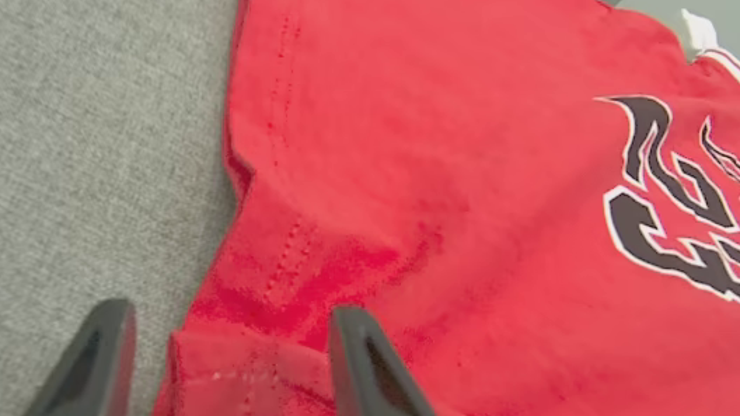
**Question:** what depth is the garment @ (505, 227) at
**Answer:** Roughly 189 millimeters from the viewpoint.

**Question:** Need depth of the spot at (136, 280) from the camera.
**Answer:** Somewhere near 126 millimeters.

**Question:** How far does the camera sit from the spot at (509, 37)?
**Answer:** Approximately 287 millimeters.

